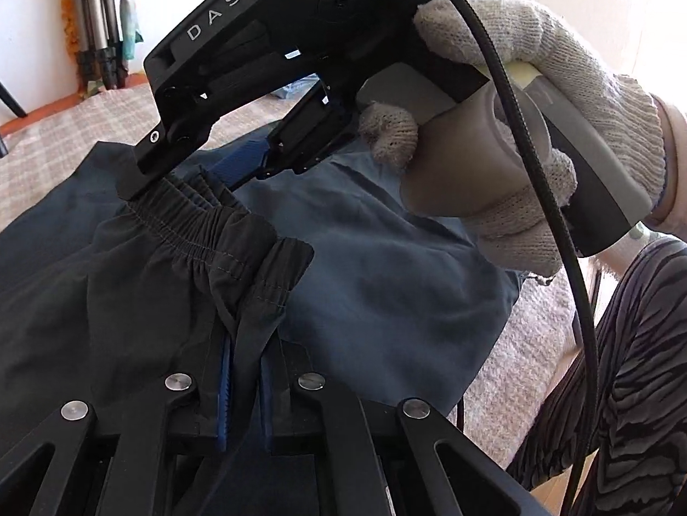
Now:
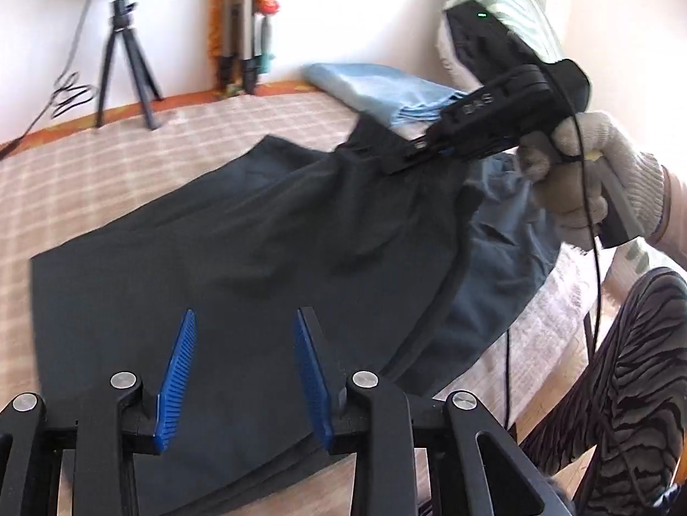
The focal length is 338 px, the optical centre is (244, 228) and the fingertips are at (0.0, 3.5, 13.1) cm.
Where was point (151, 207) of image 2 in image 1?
out of view
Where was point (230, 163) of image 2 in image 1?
[54, 190]
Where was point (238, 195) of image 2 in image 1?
[50, 238]
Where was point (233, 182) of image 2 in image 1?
[52, 217]
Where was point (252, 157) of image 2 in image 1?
[79, 177]
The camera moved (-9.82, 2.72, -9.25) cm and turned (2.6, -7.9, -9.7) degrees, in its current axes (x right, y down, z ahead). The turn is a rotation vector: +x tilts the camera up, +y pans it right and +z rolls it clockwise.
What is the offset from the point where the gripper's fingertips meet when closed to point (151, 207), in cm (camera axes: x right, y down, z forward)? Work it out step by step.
In image 1: out of view, so can't triangulate
Depth ~ 31.3 cm
Right of the camera ~ -8.8 cm
Down from the camera ~ -2.0 cm
From the fingertips = (right, down, depth) - fingertips = (-8.8, -2.0, 31.3) - (0.0, 3.5, 13.1) = (-8.8, -5.5, 18.2) cm
Between the fingers? no
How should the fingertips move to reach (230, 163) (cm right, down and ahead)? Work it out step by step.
In image 1: (54, 190)
Lens distortion: too large to triangulate
Depth ~ 35.9 cm
Right of the camera = (x - centre x) * depth / focal length = (230 - 244) * 35.9 / 338 = -1.5 cm
Down from the camera = (y - centre y) * depth / focal length = (163 - 228) * 35.9 / 338 = -6.9 cm
From the fingertips = (right, down, depth) - fingertips = (-1.5, -6.9, 35.9) - (0.0, 3.5, 13.1) = (-1.5, -10.4, 22.8) cm
Between the fingers? no
